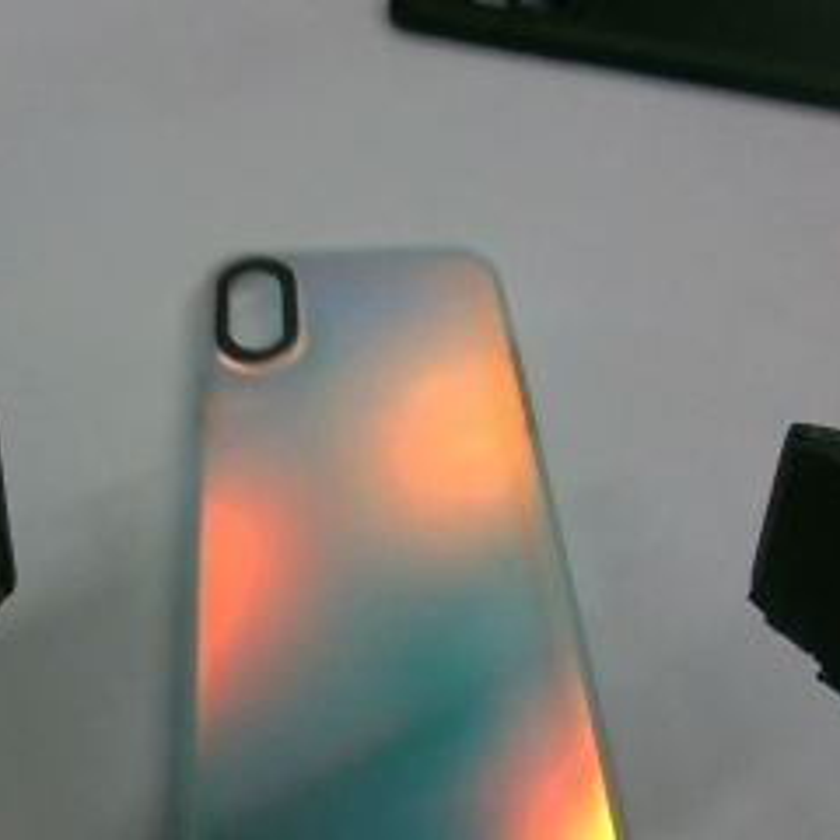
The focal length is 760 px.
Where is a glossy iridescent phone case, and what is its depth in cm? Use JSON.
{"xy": [383, 561], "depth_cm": 15.6}
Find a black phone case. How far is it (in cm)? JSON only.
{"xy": [645, 33], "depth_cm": 24.5}
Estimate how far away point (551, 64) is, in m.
0.25
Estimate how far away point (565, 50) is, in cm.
24.9
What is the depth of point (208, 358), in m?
0.18
